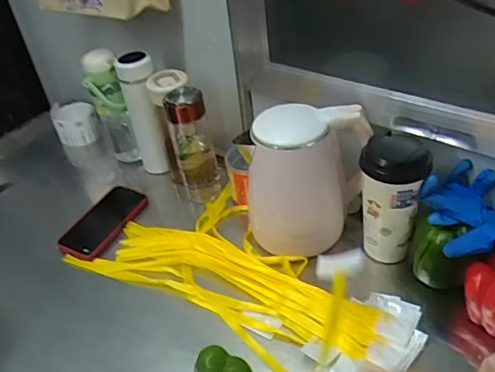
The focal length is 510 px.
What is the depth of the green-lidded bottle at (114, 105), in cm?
95.9
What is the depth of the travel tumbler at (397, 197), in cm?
71.0
